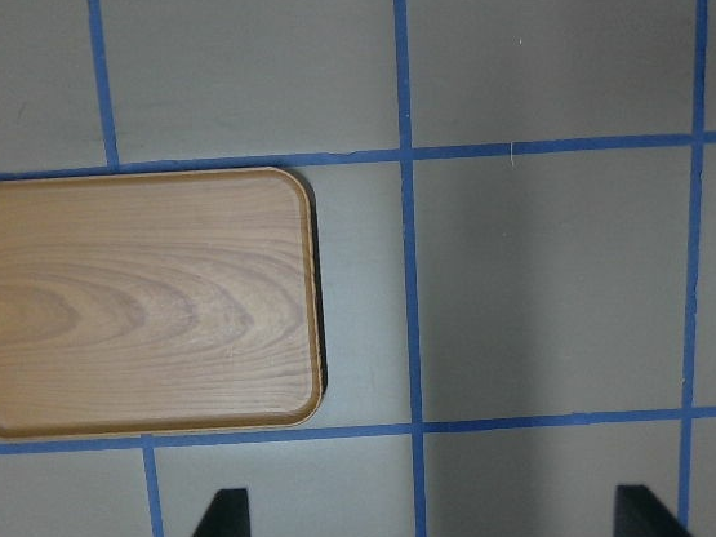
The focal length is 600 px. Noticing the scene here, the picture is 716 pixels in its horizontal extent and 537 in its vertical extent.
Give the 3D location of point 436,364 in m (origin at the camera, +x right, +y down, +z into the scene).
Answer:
(0.069, 0.085, 0.521)

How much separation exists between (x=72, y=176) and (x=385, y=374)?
312 mm

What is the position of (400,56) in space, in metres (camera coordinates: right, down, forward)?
(0.035, -0.171, 0.485)

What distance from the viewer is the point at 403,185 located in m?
0.50

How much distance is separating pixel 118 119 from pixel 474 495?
1.472ft

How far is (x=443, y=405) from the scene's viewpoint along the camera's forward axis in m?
0.53

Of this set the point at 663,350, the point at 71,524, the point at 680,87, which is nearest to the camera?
the point at 680,87

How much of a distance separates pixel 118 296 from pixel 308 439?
20.8cm

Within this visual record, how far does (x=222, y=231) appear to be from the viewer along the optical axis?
0.51m

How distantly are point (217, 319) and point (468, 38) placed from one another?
0.31 m

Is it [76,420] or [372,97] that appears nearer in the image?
[372,97]

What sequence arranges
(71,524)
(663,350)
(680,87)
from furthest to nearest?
(71,524) → (663,350) → (680,87)

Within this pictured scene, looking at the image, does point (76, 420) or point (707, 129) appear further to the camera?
point (76, 420)

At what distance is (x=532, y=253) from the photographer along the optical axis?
50.4 cm

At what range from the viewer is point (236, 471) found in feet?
1.78

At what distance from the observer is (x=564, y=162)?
1.614 feet

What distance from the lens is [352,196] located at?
0.50 metres

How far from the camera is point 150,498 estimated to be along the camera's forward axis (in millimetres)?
549

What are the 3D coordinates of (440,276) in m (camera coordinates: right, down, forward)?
(0.071, 0.007, 0.509)

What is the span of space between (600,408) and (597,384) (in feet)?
0.08

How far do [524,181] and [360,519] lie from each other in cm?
33.7

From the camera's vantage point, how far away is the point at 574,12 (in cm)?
47.5
